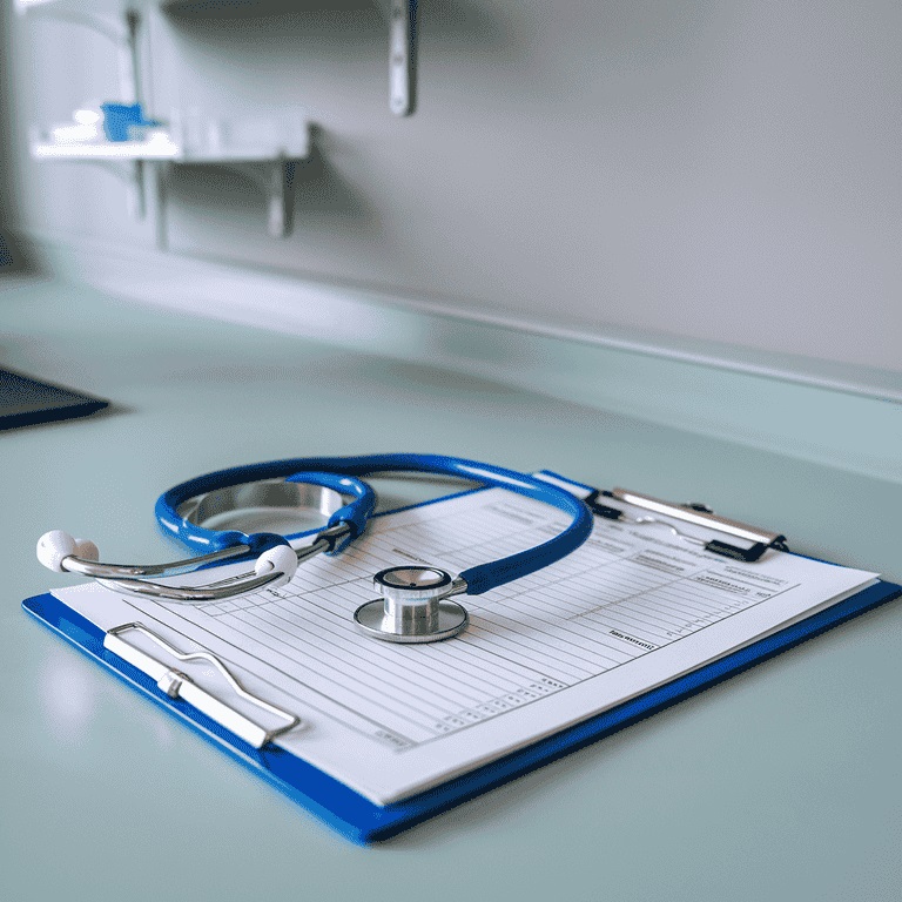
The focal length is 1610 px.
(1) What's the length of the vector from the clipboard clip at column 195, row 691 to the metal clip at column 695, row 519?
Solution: 286 mm.
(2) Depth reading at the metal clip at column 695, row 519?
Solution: 773 mm.
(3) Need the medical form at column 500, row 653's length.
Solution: 319 mm.
